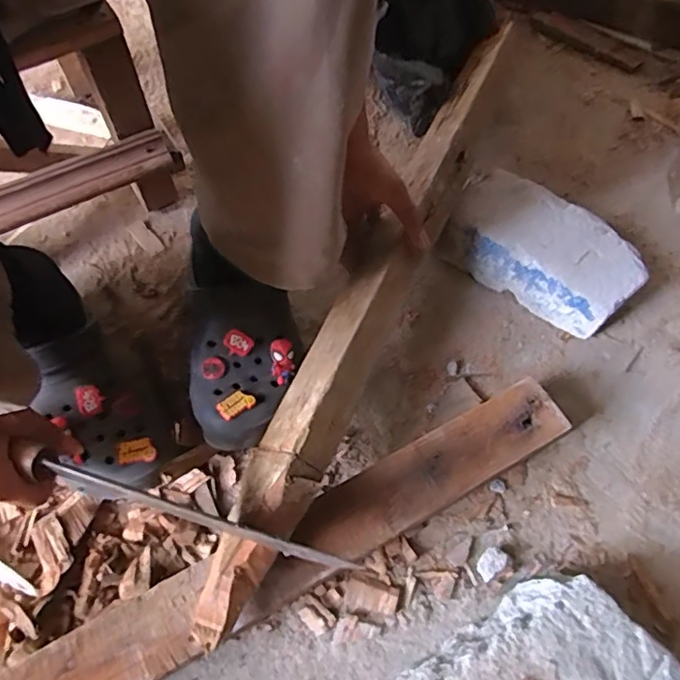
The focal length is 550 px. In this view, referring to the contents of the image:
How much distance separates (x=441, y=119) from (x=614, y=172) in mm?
247

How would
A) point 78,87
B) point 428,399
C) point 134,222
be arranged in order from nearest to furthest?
point 428,399 → point 134,222 → point 78,87

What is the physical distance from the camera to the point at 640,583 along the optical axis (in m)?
0.480

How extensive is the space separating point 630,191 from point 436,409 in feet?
1.281

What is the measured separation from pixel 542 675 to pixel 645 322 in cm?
38.2

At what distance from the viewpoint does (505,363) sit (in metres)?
0.575

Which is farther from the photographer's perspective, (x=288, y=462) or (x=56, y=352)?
(x=56, y=352)

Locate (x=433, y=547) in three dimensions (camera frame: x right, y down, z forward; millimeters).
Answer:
(83, 185, 488)

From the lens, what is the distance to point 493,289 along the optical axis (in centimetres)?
61.0

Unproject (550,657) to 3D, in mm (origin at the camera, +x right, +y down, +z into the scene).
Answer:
(153, 231, 398)

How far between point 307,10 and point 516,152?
1.785 ft

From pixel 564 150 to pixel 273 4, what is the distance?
61.0cm

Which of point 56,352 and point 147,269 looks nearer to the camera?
point 56,352

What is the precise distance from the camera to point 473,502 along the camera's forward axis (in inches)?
19.94

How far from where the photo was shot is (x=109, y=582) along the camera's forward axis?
455mm

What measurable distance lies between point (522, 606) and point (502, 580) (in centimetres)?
2.9

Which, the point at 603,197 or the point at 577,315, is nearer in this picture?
the point at 577,315

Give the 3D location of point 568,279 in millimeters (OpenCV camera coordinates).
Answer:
(225, -60, 542)

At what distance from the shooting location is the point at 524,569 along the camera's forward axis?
476mm

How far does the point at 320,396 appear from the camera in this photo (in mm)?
443

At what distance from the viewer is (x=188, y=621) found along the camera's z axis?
417mm

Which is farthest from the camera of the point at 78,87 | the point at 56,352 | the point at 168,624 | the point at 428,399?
the point at 78,87

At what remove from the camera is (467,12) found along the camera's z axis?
0.668 m
